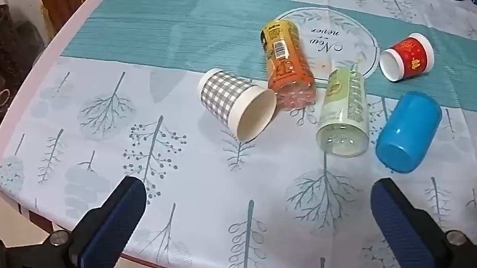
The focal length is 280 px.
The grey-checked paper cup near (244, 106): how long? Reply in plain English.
Approximately 4 inches.
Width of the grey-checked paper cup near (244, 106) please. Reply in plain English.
Approximately 2 inches.
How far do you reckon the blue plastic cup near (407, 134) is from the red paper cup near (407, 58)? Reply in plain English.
About 6 inches.
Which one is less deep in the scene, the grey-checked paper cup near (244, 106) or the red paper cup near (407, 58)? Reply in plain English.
The grey-checked paper cup.
